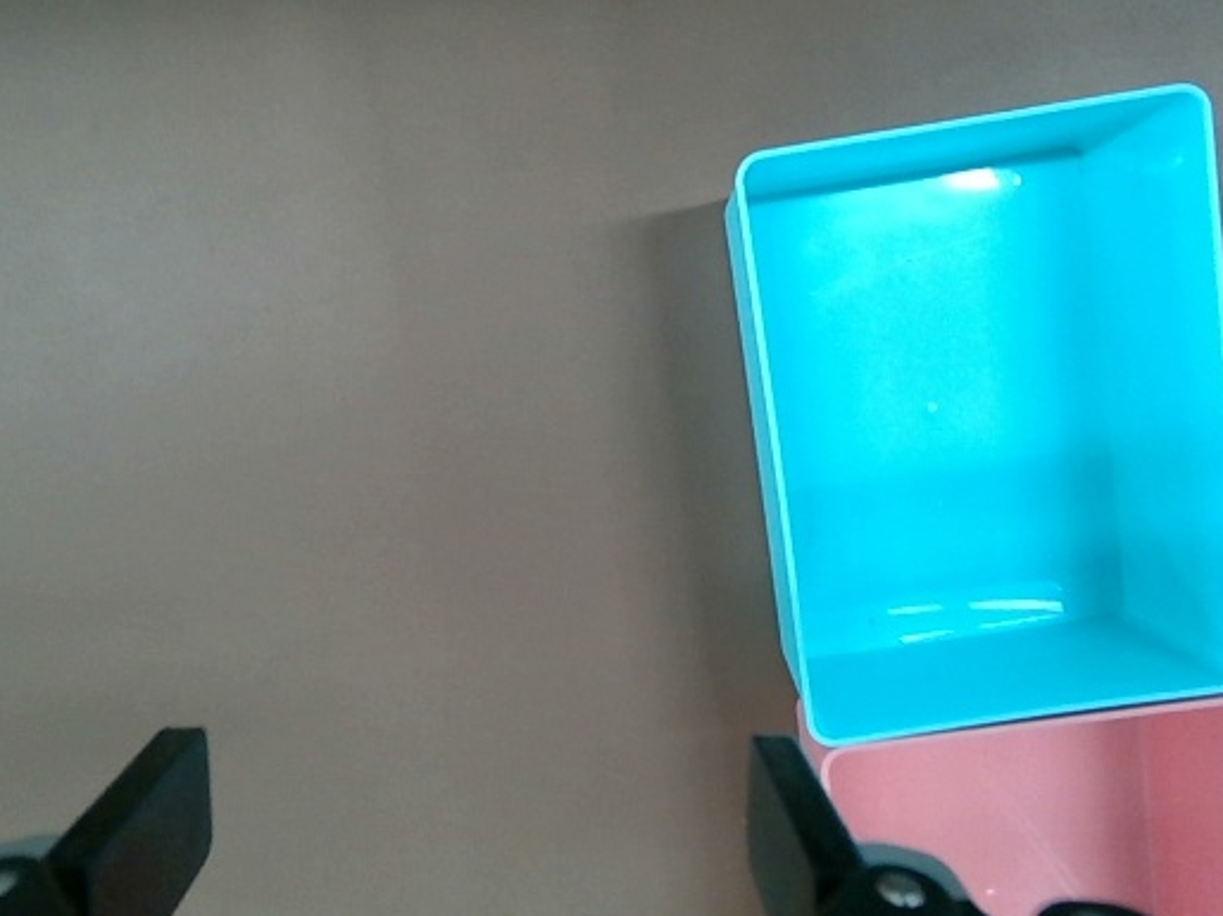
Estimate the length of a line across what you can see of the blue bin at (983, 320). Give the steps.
True size ≈ 31.6 cm
Edges: (962, 120), (1041, 715)
Size in the image = √((1041 − 962)² + (715 − 120)²) = 600 px
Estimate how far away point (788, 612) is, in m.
0.520
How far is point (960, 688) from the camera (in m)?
0.522
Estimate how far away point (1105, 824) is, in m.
0.594
